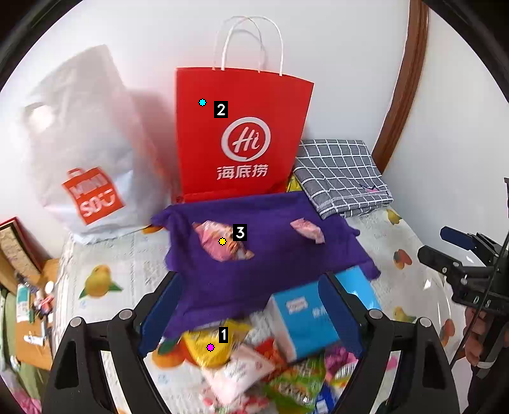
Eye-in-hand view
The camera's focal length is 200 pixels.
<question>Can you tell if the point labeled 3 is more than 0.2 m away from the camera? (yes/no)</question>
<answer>yes</answer>
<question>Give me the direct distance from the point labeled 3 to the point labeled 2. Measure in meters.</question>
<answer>0.207</answer>
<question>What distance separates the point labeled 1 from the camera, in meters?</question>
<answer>0.184</answer>
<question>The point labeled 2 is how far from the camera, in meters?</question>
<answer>0.236</answer>
